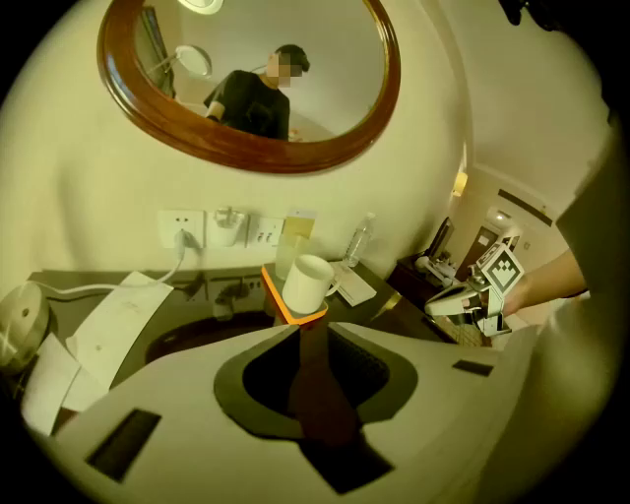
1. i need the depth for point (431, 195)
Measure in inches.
Approximately 38.5 in.
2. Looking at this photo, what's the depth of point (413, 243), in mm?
Approximately 1250 mm.
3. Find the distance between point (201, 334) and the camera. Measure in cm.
Approximately 19.1 cm.
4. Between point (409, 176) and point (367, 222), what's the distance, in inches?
Approximately 16.9 in.
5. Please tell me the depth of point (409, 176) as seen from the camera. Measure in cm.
Approximately 64.0 cm.
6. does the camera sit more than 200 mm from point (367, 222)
Yep.
